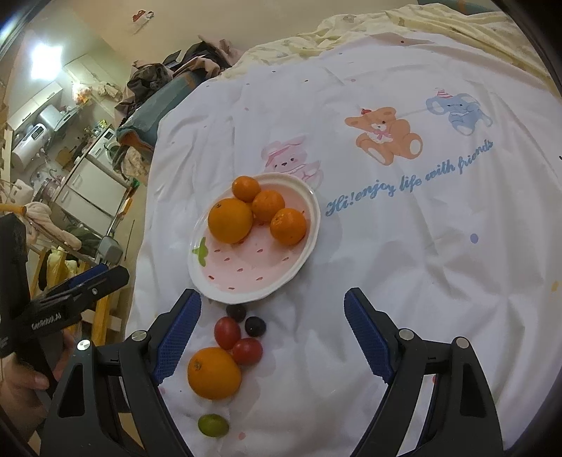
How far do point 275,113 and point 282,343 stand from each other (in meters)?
0.438

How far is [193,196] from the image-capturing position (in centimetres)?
39.6

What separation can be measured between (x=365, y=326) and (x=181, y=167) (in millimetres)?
497

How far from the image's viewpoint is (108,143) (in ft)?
6.421

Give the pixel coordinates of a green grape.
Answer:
(212, 425)

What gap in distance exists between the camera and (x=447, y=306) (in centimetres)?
14.2

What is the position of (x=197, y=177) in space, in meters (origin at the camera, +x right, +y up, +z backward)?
(-0.156, 0.118, -0.421)

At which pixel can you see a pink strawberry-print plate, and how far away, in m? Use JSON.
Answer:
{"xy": [246, 278], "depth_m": 0.270}

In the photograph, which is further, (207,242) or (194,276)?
(207,242)

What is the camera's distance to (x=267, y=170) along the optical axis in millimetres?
350

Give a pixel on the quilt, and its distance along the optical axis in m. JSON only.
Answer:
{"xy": [422, 228], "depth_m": 0.191}

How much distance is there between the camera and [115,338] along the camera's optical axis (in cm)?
111.5

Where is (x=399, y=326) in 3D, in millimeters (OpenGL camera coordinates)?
(113, -82, -156)

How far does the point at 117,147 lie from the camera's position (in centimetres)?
206.6

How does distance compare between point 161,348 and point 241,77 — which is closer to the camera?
point 161,348

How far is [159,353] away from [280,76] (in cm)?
68.5

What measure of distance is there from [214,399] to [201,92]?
80.2 cm

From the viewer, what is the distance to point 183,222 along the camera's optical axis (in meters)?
0.369

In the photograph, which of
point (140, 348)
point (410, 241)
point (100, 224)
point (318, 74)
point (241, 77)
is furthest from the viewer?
point (100, 224)

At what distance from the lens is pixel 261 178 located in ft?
1.066
